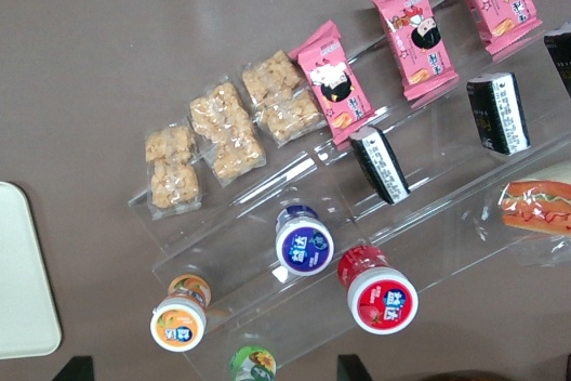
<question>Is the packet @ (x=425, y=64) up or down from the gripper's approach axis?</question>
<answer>up</answer>
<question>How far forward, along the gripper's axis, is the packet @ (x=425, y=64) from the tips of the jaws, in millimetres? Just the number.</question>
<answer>320</answer>
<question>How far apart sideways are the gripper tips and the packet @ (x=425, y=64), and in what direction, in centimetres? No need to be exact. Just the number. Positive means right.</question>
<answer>+20</answer>
